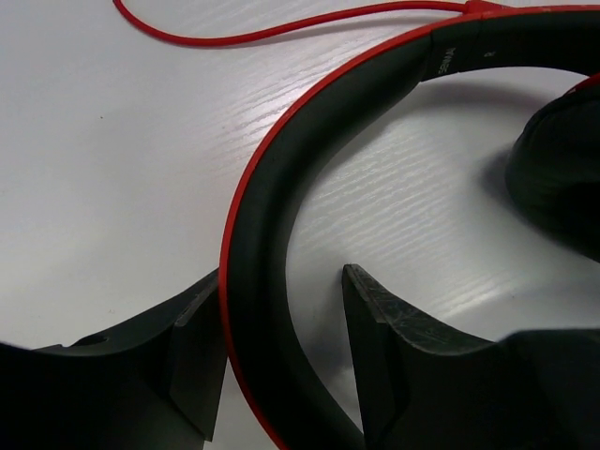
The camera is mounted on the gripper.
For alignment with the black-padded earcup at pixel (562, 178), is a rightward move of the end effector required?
yes
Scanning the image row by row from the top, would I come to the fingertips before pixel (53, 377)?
Yes.
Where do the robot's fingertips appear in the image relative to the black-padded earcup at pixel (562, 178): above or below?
The robot's fingertips appear below the black-padded earcup at pixel (562, 178) in the image.
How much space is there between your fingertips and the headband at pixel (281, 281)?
The fingertips are 0.6 in from the headband at pixel (281, 281).
